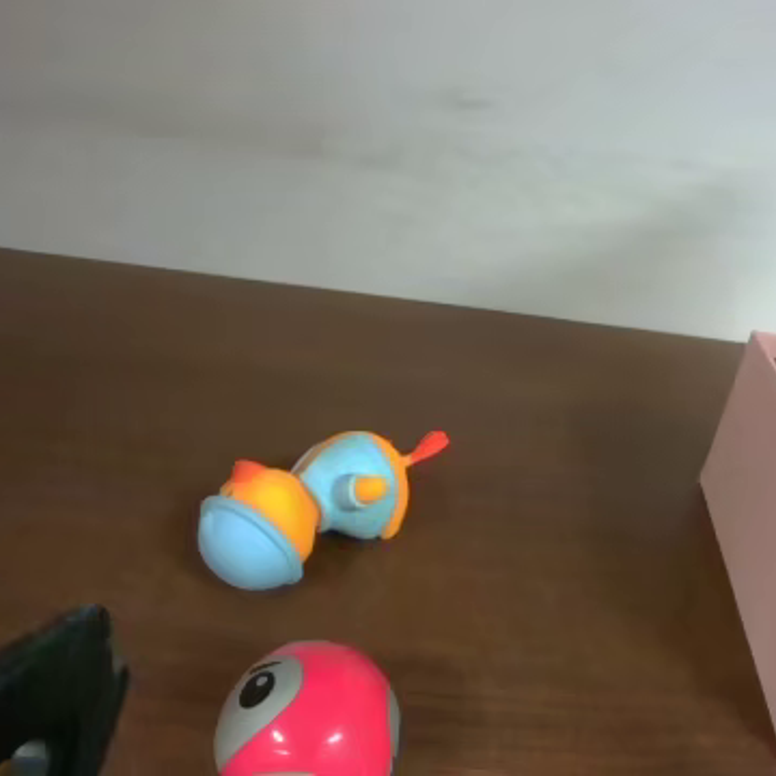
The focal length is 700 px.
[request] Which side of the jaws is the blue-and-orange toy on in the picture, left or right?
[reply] left
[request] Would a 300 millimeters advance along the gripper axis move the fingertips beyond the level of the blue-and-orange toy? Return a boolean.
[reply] true
